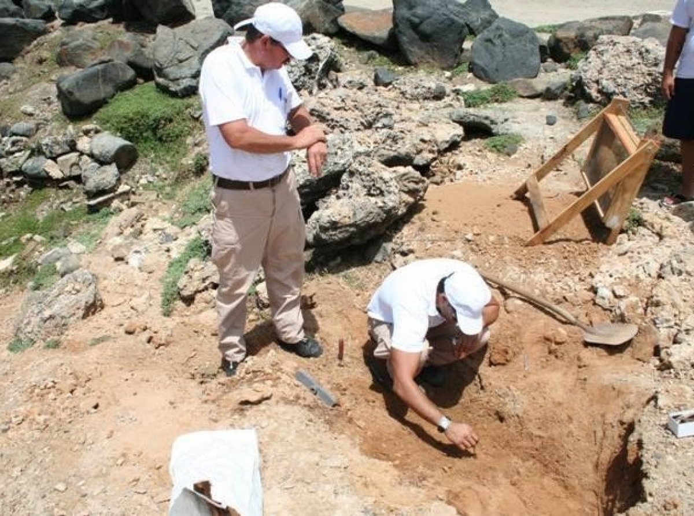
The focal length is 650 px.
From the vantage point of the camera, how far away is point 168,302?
5.24 metres

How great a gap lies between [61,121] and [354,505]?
700 centimetres

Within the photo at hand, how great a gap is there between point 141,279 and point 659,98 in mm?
5661

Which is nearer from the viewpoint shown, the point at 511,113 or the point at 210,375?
the point at 210,375

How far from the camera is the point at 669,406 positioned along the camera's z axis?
11.5 feet

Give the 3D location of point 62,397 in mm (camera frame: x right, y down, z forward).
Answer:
(-1739, 849, 3941)

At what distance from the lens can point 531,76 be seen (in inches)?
323

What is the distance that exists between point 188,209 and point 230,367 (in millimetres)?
2750

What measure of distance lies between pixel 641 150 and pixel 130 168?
5.56 metres

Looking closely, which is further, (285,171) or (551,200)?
(551,200)

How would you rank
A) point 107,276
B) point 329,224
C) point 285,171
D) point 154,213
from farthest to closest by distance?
point 154,213, point 107,276, point 329,224, point 285,171

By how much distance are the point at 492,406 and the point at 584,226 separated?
1.80m

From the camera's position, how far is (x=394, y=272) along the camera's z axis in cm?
411

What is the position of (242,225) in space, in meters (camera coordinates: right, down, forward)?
(-0.60, -0.18, 3.71)

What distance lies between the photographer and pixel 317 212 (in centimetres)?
507

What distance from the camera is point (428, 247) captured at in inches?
201

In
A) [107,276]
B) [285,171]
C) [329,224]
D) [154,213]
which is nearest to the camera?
[285,171]

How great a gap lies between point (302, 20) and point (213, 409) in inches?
278

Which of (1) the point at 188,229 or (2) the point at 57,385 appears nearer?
(2) the point at 57,385

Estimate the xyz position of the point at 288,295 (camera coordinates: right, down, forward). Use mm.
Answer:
(-385, 248, 4234)

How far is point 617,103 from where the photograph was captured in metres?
5.16

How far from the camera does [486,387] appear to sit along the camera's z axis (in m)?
4.24

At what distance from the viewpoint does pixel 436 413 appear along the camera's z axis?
3523 mm
